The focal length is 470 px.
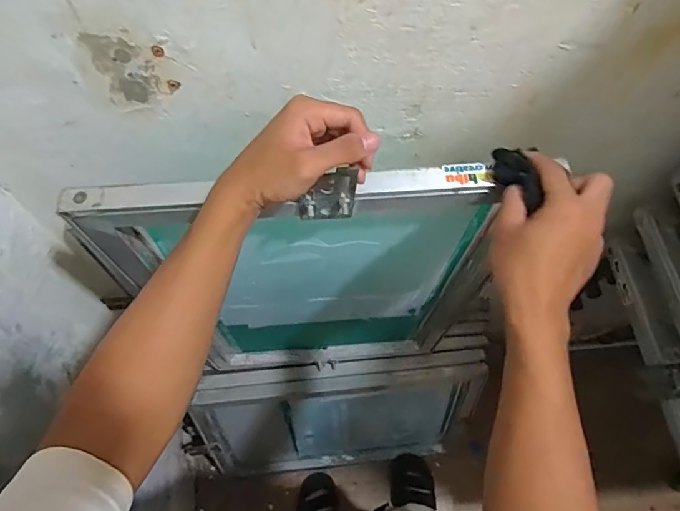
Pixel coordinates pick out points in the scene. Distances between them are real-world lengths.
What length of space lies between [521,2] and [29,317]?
0.696 metres

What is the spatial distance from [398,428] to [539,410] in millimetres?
968

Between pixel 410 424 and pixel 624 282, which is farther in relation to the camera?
pixel 410 424

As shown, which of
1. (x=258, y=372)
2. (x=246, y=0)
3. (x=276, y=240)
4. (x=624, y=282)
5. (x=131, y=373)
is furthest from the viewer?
(x=258, y=372)

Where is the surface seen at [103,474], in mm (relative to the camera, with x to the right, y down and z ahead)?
(-160, 148, 317)

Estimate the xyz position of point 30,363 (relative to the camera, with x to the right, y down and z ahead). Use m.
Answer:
(-0.412, 0.143, 0.621)

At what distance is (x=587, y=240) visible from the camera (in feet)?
1.212

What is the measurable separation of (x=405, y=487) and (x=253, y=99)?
1188 mm

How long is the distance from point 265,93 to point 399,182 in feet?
0.582

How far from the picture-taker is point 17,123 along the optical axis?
0.517m

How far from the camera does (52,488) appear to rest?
294 millimetres

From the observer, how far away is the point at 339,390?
1.080 metres

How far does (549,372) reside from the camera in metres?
0.360

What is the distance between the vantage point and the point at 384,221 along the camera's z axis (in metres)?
0.528

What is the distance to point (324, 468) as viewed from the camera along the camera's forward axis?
1351 millimetres

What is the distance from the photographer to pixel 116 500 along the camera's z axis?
0.312m

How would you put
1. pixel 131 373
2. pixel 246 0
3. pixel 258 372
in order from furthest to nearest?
pixel 258 372 > pixel 246 0 > pixel 131 373

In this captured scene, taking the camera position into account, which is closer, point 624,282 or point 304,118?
point 304,118

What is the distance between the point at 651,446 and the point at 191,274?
4.868 feet

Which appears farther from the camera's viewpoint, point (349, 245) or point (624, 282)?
point (624, 282)

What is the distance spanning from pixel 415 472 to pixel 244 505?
0.503 m

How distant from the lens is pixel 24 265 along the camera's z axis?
24.81 inches

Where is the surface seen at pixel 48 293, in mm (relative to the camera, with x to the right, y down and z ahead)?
(-431, 56, 692)
